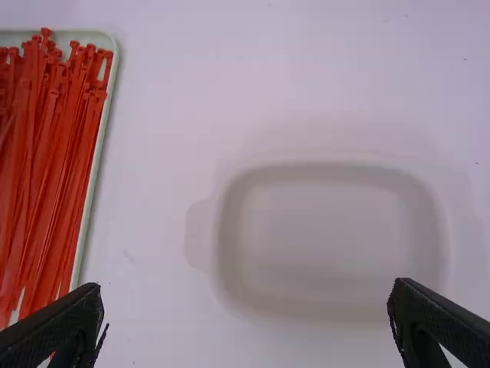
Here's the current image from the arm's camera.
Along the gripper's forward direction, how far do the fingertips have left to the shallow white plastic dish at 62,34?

The axial distance from the jaws to the shallow white plastic dish at 62,34 is 13.2 inches.

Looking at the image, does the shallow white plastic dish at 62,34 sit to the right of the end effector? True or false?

false

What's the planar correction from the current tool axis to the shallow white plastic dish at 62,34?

The sideways and vertical offset from the gripper's axis to the shallow white plastic dish at 62,34 is 8.9 inches left and 3.2 inches up.

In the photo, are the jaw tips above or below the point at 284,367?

In the photo, the jaw tips are above the point at 284,367.

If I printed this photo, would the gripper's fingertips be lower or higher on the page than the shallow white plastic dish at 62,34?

The gripper's fingertips are lower in the photo.

